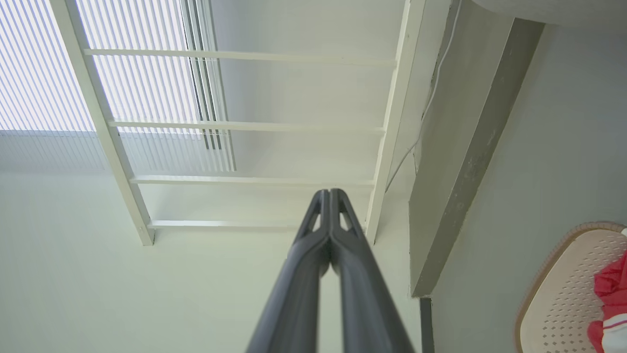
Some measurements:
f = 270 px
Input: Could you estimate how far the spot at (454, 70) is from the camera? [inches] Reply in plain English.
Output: Looking through the camera, the spot at (454, 70) is about 29.6in away.
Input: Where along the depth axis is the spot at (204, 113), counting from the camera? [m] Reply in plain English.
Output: From where the picture was taken, the spot at (204, 113) is about 0.847m away.
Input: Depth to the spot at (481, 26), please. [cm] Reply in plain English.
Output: From where the picture was taken, the spot at (481, 26) is about 62.6cm away.
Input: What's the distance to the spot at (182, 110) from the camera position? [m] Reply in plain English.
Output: The estimated depth of the spot at (182, 110) from the camera is 0.830m.
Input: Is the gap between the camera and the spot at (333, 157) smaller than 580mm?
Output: No.
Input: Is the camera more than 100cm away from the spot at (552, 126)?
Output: No.
